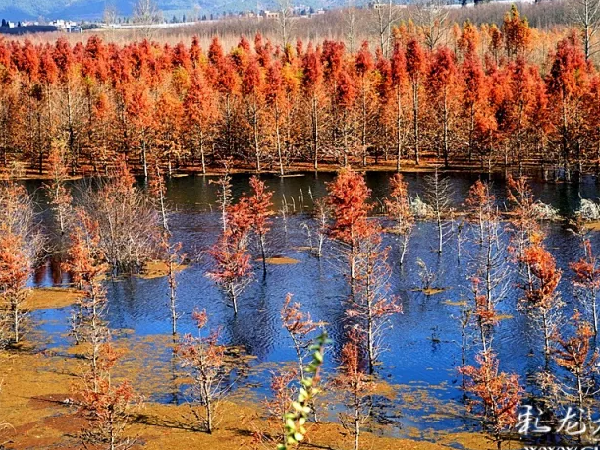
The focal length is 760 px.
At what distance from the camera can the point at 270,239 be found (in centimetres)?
4721

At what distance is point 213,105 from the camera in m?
76.9

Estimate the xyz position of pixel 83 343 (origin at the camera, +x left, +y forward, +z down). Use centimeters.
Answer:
(900, 3160, 493)

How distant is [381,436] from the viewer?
23.3 meters

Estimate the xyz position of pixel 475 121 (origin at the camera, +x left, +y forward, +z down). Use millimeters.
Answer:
(-16065, 69976, -9480)

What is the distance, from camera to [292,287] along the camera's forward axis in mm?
37742

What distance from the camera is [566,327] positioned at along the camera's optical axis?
102ft

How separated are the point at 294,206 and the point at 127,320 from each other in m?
23.4

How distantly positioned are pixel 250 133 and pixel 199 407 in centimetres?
5303

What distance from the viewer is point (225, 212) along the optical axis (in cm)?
5035

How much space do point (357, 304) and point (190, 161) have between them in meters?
49.7

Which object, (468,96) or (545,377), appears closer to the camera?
(545,377)

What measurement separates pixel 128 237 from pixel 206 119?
33864 millimetres

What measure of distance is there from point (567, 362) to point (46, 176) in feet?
195

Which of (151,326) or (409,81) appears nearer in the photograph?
(151,326)

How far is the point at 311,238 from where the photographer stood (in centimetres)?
4661

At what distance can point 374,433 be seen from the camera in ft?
77.0

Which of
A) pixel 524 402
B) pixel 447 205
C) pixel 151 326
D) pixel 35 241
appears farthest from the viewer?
pixel 447 205

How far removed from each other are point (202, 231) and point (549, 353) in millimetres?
26479

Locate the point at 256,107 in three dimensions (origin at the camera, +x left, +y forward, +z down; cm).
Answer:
(421, 7387, -1142)

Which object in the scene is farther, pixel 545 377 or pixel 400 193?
pixel 400 193

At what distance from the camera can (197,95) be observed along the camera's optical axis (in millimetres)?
73215

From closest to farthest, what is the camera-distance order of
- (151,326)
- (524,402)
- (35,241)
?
(524,402), (151,326), (35,241)
